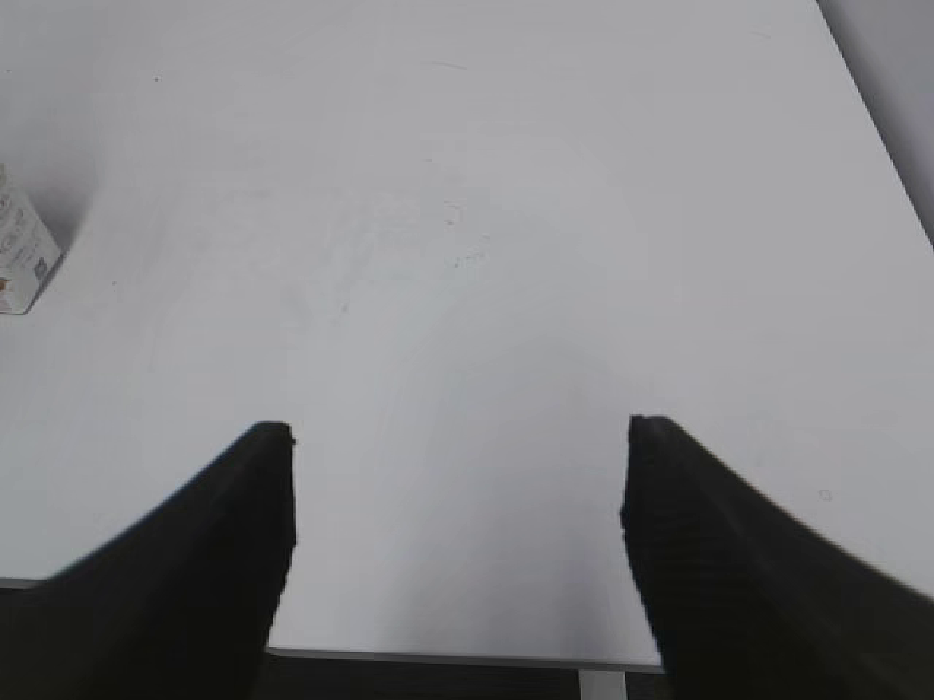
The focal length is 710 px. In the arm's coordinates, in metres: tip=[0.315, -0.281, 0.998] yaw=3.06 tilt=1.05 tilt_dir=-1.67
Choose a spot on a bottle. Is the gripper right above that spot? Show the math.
Bottle: at (18, 255)
Spot straight below the gripper: (442, 697)
Error right in the image ≈ -0.236 m
Error up in the image ≈ 0.221 m
Image right, in the arm's axes = (cos(yaw), sin(yaw)) = (cos(3.06), sin(3.06)) = (-0.997, 0.082)
Image up, in the arm's axes = (-sin(yaw), cos(yaw)) = (-0.082, -0.997)
Move = error right × image right + error up × image up = -0.236 × (-0.997, 0.082) + 0.221 × (-0.082, -0.997) = (0.217, -0.240) m
Goal = tip + move = (0.315, -0.281) + (0.217, -0.240) = (0.532, -0.521) m
Length of the move = √(0.217² + (-0.240)²) = 0.324 m
Lined up (within 0.02 m)? 0.324 ≥ 0.02, so no
